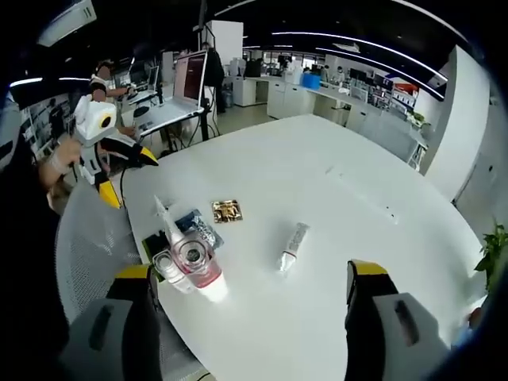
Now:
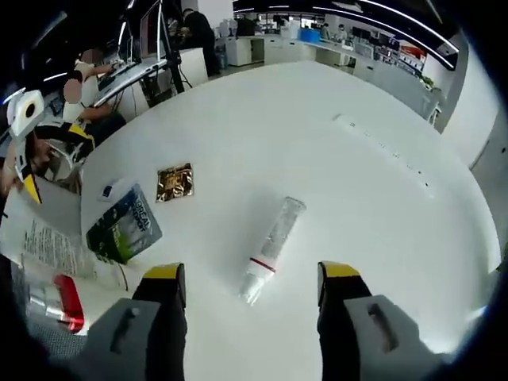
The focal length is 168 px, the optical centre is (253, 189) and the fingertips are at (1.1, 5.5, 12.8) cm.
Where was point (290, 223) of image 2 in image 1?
[302, 235]
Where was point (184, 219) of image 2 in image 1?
[238, 234]
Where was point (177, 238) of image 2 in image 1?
[234, 245]
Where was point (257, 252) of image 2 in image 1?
[286, 248]
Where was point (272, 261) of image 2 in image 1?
[295, 252]
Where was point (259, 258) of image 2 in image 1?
[288, 250]
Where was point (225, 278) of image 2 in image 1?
[266, 265]
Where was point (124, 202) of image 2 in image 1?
[186, 220]
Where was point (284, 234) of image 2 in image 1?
[300, 240]
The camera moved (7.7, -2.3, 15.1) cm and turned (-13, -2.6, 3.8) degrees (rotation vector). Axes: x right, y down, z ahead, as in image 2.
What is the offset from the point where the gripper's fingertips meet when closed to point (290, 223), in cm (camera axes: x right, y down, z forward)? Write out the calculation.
Match in image 1: (302, 235)
Lens distortion: too large to triangulate
Estimated depth ≈ 16.4 cm
Right of the camera = (x − centre x) × depth / focal length = (290 − 253) × 16.4 / 168 = 3.6 cm
Down from the camera = (y − centre y) × depth / focal length = (223 − 189) × 16.4 / 168 = 3.3 cm
From the fingertips = (right, down, depth) − fingertips = (3.6, 3.3, 16.4) − (1.1, 5.5, 12.8) = (2.5, -2.2, 3.6) cm
If I closed now, would that point be between the fingertips? no
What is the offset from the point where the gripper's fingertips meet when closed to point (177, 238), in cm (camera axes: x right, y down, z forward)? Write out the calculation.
Match in image 1: (234, 245)
Lens distortion: too large to triangulate
Estimated depth ≈ 18.6 cm
Right of the camera ≈ -9.4 cm
Down from the camera ≈ 6.1 cm
From the fingertips = (right, down, depth) − fingertips = (-9.4, 6.1, 18.6) − (1.1, 5.5, 12.8) = (-10.5, 0.6, 5.8) cm
If I closed now, would that point be between the fingertips? no
